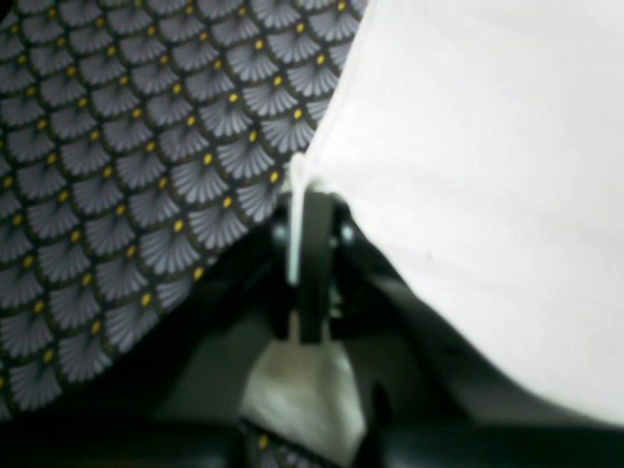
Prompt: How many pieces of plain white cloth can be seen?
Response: Just one

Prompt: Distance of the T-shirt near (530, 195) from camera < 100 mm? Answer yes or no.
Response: No.

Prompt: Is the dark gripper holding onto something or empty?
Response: Holding onto white cloth

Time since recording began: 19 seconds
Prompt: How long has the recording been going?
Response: The recording has been going for 19 seconds.

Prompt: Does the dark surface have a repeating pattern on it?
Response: Yes, it has a repeating fan-like pattern.

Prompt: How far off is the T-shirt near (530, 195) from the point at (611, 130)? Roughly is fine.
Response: ~55 mm.

